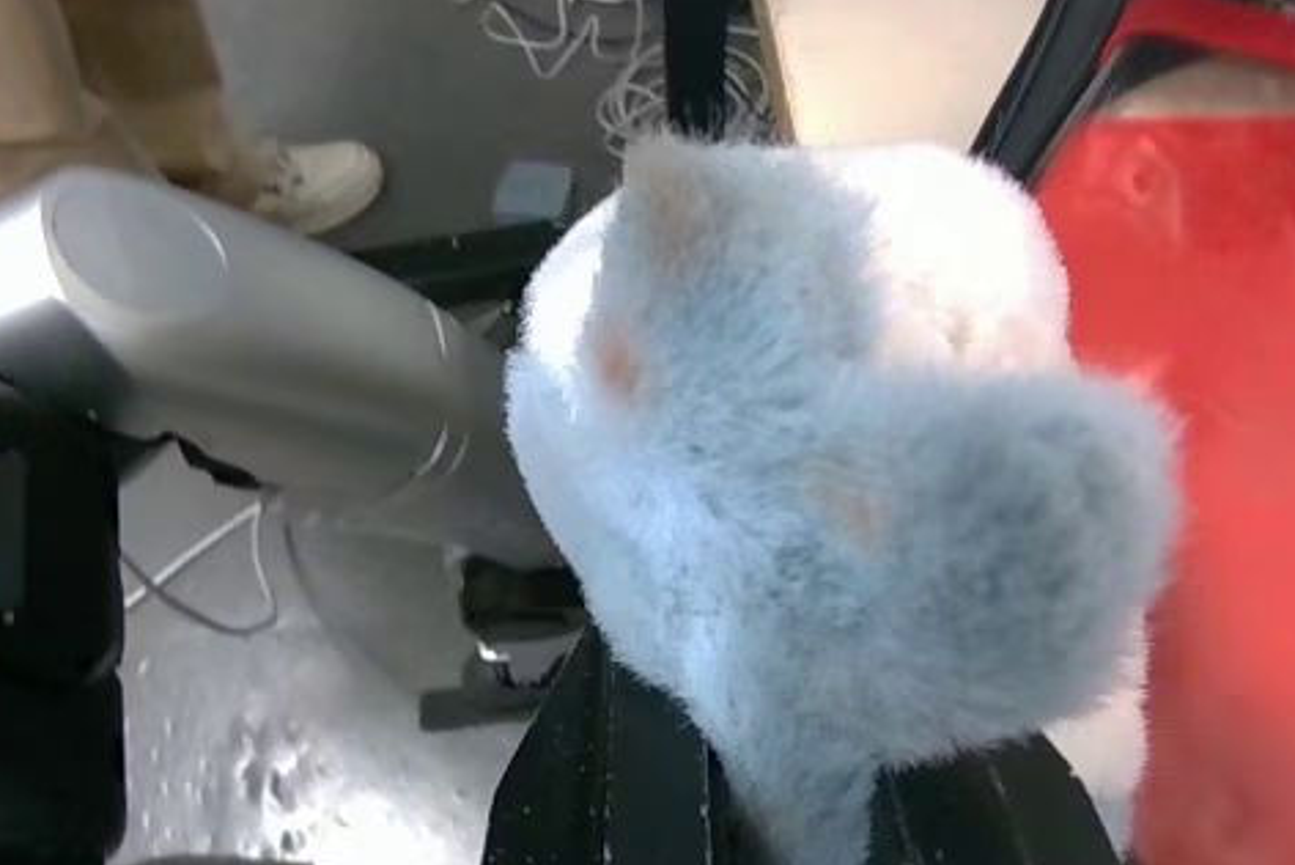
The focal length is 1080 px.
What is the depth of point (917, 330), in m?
0.063
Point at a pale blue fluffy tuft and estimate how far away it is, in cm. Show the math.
Position in the image: (849, 446)
Edge pixels: (647, 133), (1016, 738)
Size in the image = √((1016 − 647)² + (738 − 133)²) = 709 px
Physical size ≈ 4.0 cm
Distance from the camera = focal length × physical size / size in the image = 1080 × 4.0 / 709 = 6.1 cm
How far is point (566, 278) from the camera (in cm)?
7.8
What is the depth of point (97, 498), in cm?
29.6
